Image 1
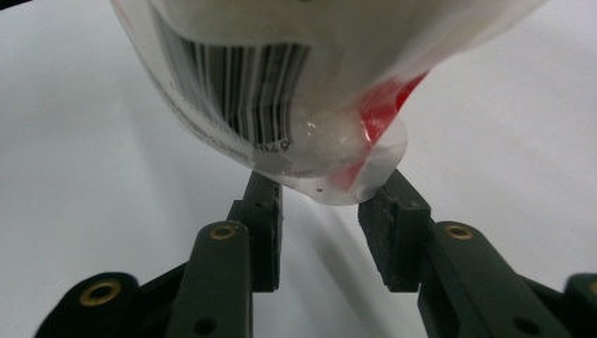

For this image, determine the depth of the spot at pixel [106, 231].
0.14 m
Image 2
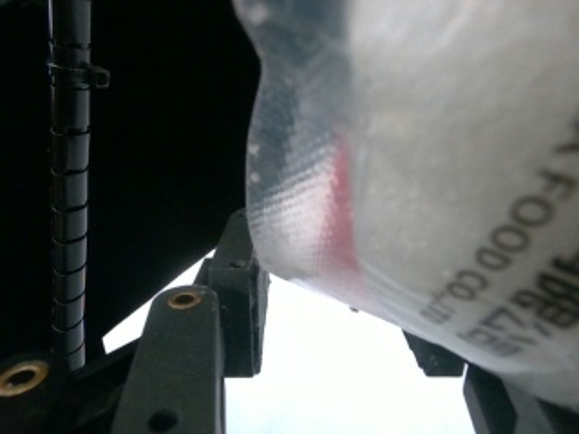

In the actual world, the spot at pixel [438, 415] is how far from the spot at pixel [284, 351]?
0.12 m
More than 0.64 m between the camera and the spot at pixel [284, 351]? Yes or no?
no
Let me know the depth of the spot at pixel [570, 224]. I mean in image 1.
0.12 m
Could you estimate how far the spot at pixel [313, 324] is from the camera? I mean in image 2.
0.31 m
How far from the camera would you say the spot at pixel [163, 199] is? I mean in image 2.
0.43 m
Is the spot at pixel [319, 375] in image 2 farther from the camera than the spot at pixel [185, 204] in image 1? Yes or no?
yes
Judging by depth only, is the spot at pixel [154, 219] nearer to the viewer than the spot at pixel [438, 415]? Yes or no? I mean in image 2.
no
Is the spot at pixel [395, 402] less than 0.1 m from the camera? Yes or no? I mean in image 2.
no
